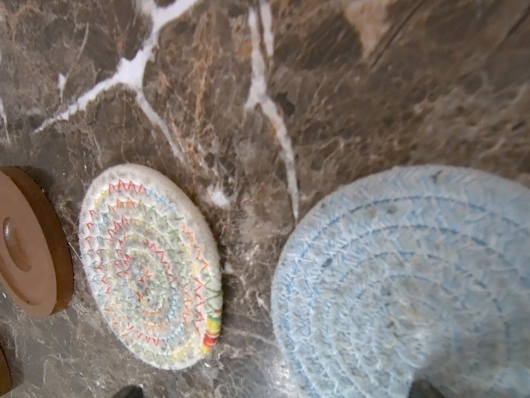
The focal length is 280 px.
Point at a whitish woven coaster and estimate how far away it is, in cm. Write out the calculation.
Location: (146, 240)
Edges: (126, 164), (178, 369)
Size in pixels = sqrt((178 - 126)^2 + (369 - 164)^2) = 211 px
Real size ≈ 10.2 cm
Distance = focal length * real size / size in pixels = 280 * 10.2 / 211 = 13.5 cm
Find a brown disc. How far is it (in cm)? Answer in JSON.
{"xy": [22, 235], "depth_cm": 20.3}
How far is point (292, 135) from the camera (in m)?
0.100
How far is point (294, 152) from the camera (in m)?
0.101
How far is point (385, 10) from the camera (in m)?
0.078
